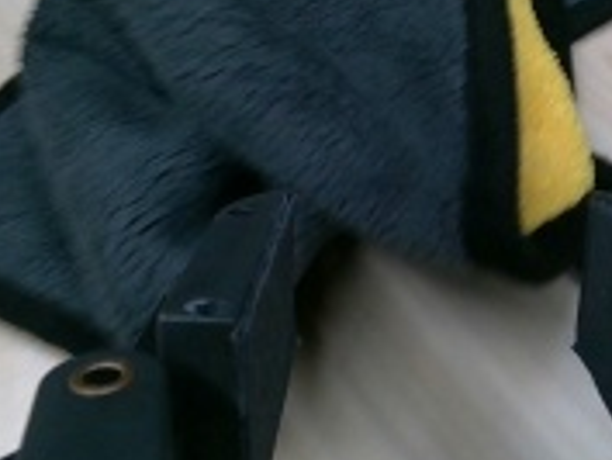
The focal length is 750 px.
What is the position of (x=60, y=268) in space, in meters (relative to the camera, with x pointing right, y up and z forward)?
(-0.058, -0.009, 0.184)

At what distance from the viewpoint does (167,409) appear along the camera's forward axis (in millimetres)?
68

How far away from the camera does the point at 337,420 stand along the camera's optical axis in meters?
0.16

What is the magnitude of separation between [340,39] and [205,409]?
10.6 cm

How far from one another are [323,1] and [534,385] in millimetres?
95

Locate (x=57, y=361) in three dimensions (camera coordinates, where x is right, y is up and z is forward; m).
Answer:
(-0.057, -0.030, 0.180)

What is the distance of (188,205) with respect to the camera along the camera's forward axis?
6.17 inches

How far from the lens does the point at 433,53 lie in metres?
0.16

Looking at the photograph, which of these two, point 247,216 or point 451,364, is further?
point 451,364

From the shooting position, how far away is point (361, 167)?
14.6cm

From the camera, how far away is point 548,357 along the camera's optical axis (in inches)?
6.33

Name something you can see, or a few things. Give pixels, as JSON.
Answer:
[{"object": "cloth", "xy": [292, 39]}]

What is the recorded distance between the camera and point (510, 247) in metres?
0.15

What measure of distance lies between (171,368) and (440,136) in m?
0.09

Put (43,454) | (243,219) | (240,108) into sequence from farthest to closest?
(240,108), (243,219), (43,454)

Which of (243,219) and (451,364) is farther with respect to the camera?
(451,364)

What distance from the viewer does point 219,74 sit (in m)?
0.15

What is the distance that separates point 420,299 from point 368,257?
1.7cm
